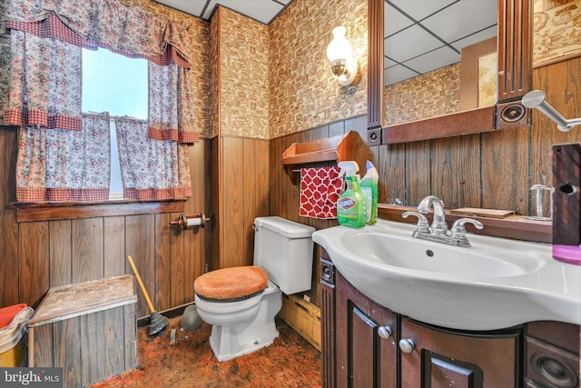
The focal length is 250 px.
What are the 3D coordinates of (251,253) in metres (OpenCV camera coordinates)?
(-0.33, 0.50, 2.12)

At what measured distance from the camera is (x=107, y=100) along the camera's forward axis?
174 cm

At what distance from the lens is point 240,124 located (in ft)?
6.70

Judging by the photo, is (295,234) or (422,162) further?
(295,234)

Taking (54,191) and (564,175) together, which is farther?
(54,191)

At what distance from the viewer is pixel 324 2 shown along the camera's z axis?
5.22 ft

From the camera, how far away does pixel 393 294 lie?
0.60 meters

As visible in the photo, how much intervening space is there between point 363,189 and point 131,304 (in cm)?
147

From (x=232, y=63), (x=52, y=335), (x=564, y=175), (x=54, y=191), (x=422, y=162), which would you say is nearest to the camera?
(x=564, y=175)

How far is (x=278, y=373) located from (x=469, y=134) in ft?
4.99

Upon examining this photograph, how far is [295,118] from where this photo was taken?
1.86m

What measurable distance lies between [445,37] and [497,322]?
1016 mm

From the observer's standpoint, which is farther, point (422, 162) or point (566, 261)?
point (422, 162)

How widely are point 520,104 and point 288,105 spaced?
1426mm

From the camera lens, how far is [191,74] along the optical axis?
2.05 meters

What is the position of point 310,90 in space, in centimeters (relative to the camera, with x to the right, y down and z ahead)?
(13, -71, 172)

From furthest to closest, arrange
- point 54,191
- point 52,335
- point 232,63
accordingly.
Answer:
point 232,63 > point 54,191 > point 52,335

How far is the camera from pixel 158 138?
6.09 ft

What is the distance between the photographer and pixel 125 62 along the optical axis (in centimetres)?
183

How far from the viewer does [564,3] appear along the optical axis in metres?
0.73

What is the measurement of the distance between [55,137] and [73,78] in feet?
1.28

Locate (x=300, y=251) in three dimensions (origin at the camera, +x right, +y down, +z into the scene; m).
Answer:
(0.07, 0.36, 1.60)

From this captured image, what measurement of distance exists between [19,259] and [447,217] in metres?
2.30
